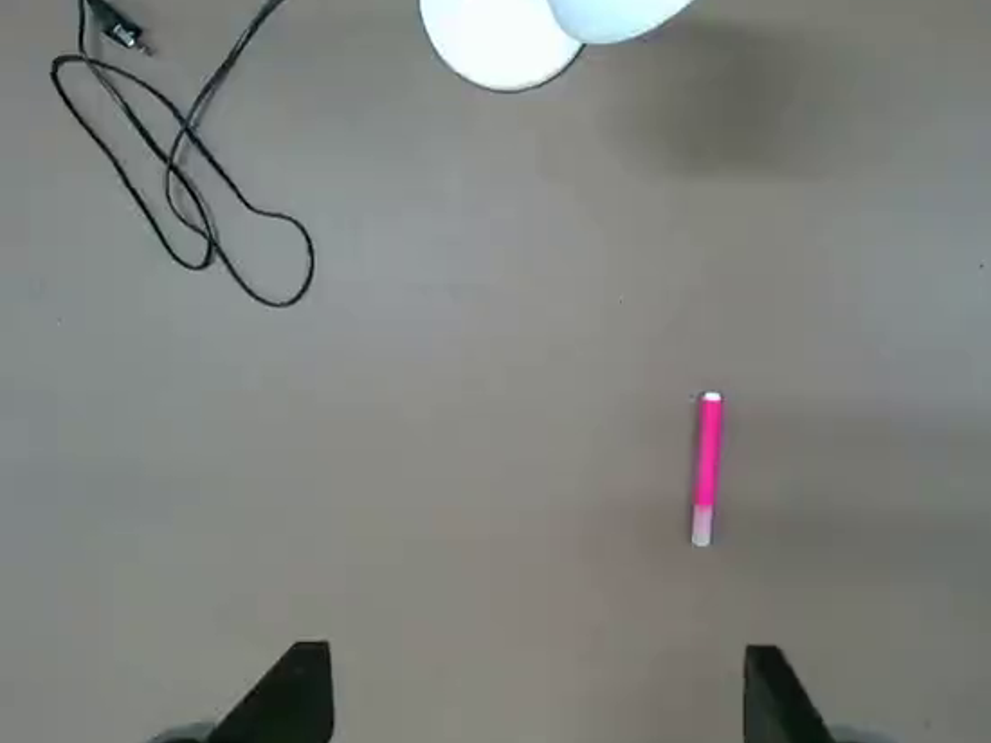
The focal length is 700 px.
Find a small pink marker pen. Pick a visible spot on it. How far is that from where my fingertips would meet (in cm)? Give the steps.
Where the fingertips would meet: pixel (542, 655), depth: about 15.6 cm
Small pink marker pen: pixel (710, 401), depth: about 58.3 cm
Forward = object depth - fingertip depth = 58.3 - 15.6 = 42.7 cm
Right of the fingertips: about 11.7 cm
Down from the fingertips: about -7.3 cm
Distance = sqrt(forward^2 + right^2 + down^2) = sqrt(42.7^2 + 11.7^2 + (-7.3)^2) = 44.9 cm
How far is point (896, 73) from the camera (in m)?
0.557
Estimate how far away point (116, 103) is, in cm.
58.0
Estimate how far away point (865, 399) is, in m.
0.591
